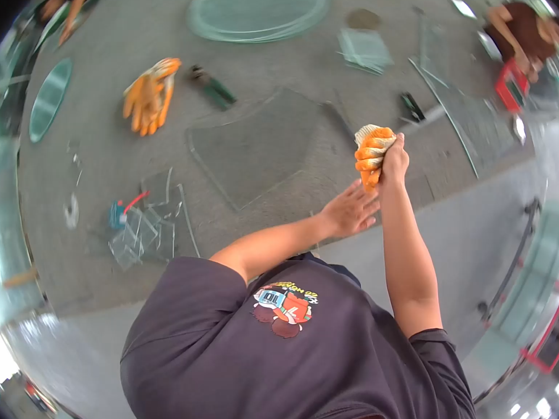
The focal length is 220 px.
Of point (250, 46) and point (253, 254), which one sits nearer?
point (253, 254)

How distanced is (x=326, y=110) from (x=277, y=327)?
20.85 inches

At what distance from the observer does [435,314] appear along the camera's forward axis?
26.2 cm

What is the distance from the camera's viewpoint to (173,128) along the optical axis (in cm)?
55.8

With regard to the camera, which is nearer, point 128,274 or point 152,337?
point 152,337

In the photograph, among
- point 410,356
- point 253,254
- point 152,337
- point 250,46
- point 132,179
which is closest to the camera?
point 152,337

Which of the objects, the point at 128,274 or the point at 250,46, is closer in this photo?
the point at 250,46

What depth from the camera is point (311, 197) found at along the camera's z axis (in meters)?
0.57

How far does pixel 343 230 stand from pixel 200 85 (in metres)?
0.55

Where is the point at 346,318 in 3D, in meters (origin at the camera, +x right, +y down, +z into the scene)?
(0.092, 0.151, 0.274)

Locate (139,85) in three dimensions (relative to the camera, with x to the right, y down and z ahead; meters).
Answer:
(-0.431, -0.386, 0.506)

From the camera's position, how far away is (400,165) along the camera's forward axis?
1.255 feet

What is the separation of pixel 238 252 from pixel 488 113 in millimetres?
1007

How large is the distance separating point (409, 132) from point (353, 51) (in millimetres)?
284

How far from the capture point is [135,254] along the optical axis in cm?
57.9

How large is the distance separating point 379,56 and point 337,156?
353mm

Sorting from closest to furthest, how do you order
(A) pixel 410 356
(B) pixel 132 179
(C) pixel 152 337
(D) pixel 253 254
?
(C) pixel 152 337 → (A) pixel 410 356 → (D) pixel 253 254 → (B) pixel 132 179

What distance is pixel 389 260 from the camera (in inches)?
14.26

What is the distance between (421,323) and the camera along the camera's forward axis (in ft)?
0.84

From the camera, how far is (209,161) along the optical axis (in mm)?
569

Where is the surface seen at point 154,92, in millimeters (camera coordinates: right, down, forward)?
(-369, -346, 513)

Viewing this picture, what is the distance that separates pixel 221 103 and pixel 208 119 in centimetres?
5.5

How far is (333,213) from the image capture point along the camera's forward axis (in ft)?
1.62
